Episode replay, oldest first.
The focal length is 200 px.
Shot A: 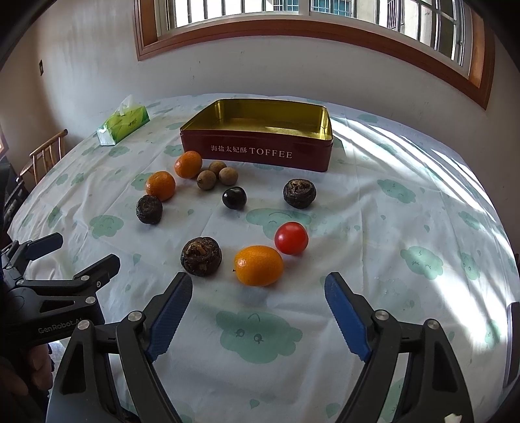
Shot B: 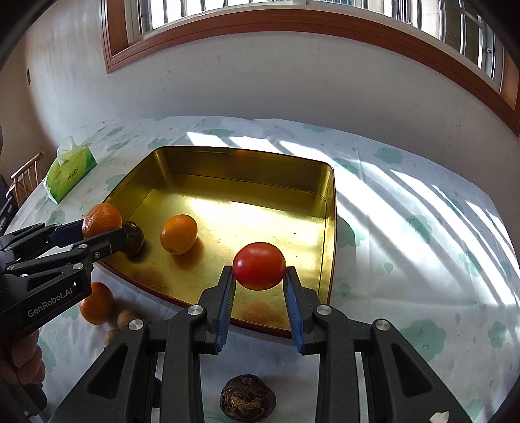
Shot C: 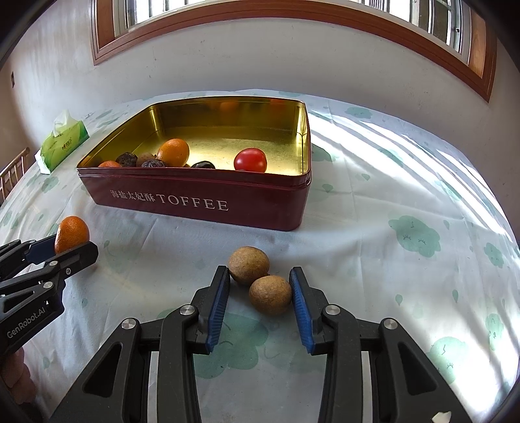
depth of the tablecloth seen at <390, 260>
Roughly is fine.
~134 mm
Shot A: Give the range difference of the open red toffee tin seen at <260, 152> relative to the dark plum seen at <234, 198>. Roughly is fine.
~57 mm
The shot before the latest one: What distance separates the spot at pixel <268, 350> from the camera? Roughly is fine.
~132 mm
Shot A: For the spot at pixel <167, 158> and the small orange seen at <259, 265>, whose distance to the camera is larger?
the spot at pixel <167, 158>
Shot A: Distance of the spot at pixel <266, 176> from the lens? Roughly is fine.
~268 mm
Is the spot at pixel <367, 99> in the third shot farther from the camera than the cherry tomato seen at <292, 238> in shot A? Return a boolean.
true
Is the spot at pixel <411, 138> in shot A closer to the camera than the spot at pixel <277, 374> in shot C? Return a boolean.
false
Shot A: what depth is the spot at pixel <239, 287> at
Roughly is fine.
~170 mm
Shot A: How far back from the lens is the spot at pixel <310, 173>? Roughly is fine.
~273 mm
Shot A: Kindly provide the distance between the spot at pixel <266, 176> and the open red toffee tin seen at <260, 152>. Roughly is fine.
~38 mm
